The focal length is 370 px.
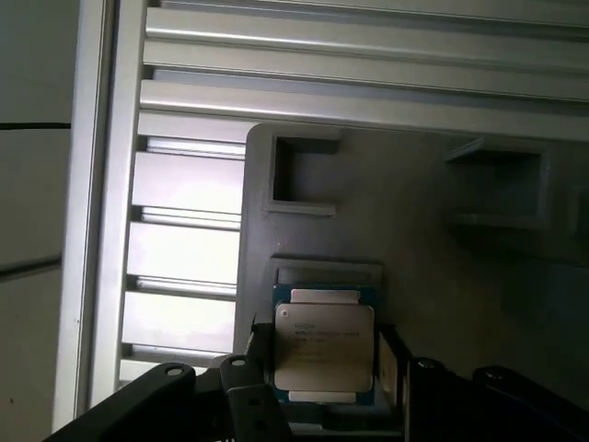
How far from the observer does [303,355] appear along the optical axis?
0.155 meters

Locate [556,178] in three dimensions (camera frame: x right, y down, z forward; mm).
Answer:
(142, -26, 196)

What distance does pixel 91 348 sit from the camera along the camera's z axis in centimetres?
21.0

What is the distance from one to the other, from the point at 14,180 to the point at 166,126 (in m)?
1.115

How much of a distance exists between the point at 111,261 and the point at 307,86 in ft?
0.489

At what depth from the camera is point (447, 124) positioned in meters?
0.200

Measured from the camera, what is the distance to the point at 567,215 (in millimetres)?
196

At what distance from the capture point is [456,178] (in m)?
0.196

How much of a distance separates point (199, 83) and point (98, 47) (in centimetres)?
5.9

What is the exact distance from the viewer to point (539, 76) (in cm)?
19.9

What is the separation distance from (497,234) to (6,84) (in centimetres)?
132.4

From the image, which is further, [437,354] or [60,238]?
[60,238]

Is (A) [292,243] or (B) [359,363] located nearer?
(B) [359,363]

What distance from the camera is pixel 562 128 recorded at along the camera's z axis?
19.9cm

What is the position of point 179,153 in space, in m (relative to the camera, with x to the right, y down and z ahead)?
(-0.066, -0.041, 0.206)

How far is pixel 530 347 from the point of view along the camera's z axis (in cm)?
19.8

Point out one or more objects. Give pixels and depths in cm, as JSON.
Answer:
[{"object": "cpu", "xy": [323, 354], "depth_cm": 15.5}, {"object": "grey plastic holder tray", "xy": [433, 257], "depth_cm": 19.7}]

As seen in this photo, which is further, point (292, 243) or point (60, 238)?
point (60, 238)
